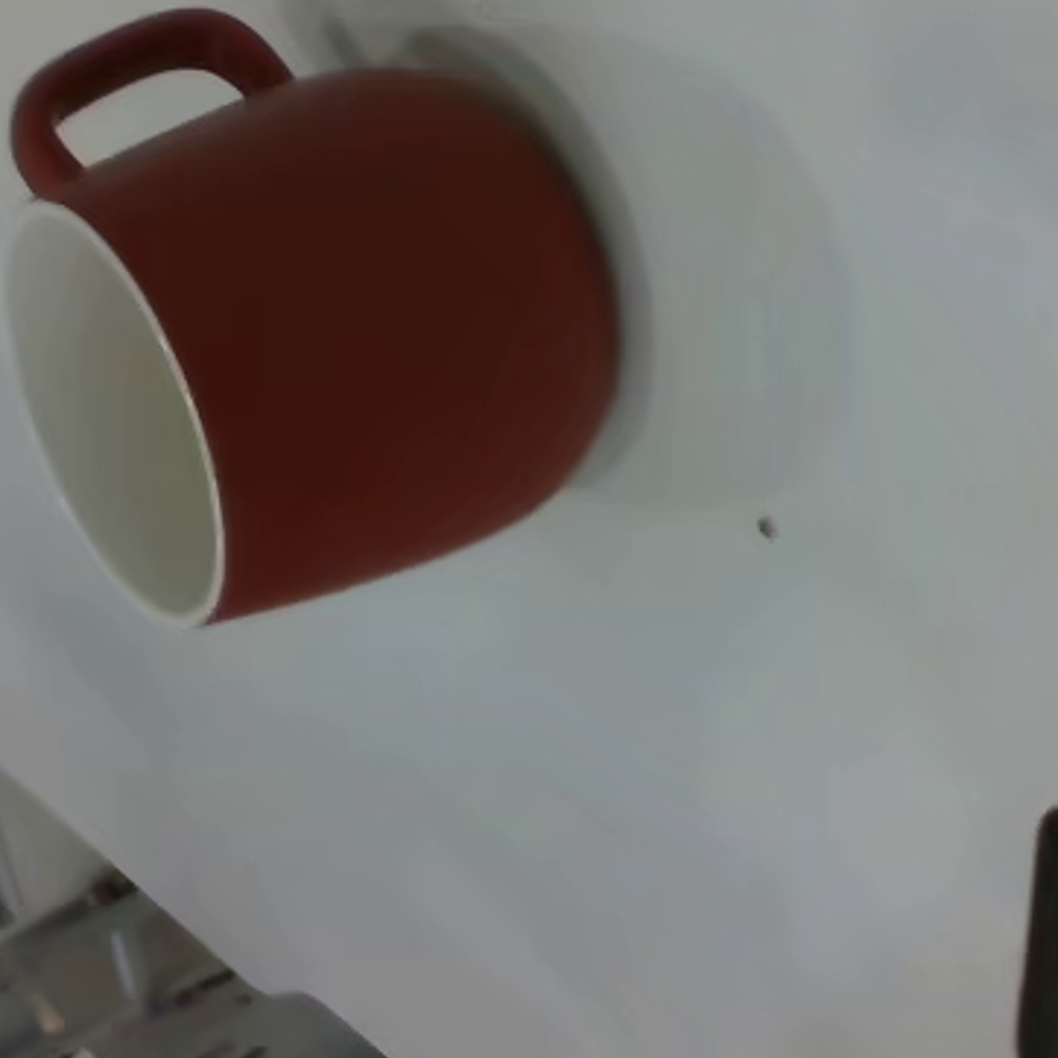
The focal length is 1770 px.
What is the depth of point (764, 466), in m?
0.32
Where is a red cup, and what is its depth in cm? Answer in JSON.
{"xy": [314, 322], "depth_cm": 28.8}
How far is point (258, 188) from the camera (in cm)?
29.5
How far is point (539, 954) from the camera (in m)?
0.45
